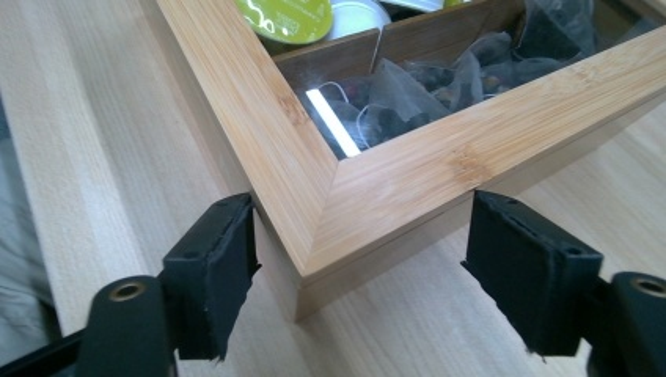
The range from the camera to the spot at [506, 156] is 0.096 m.
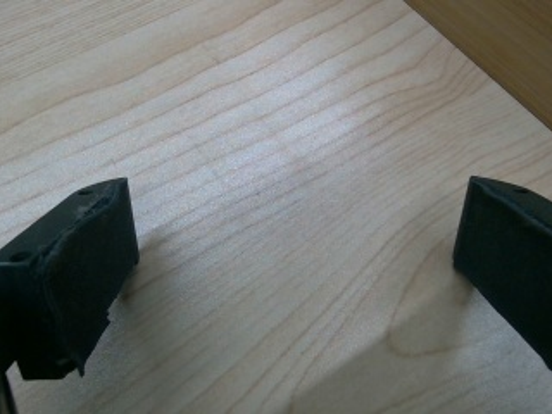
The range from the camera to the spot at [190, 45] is 0.127 m.
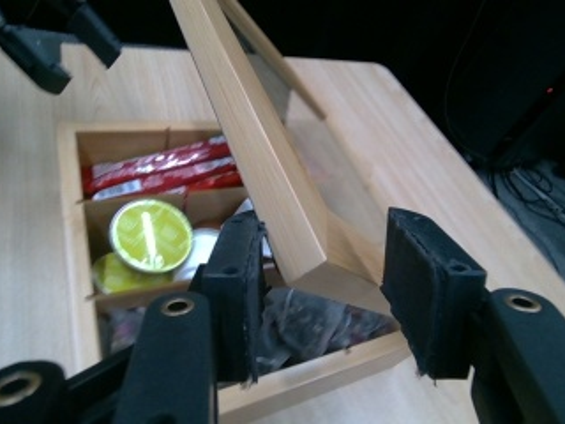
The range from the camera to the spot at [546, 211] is 1.715 m.
